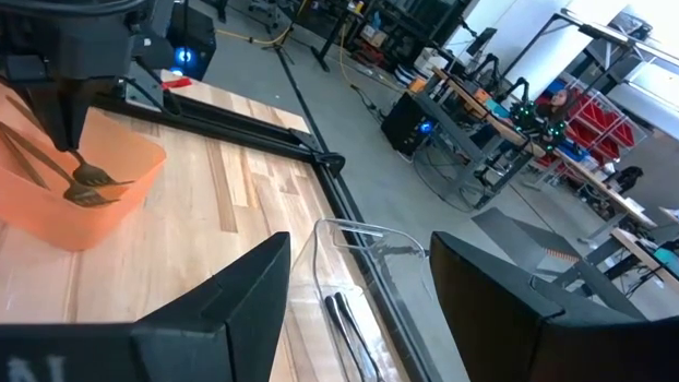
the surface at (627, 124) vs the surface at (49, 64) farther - The surface at (627, 124).
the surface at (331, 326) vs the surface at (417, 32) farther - The surface at (417, 32).
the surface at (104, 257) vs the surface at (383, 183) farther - The surface at (383, 183).
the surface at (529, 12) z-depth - 12.9 feet.
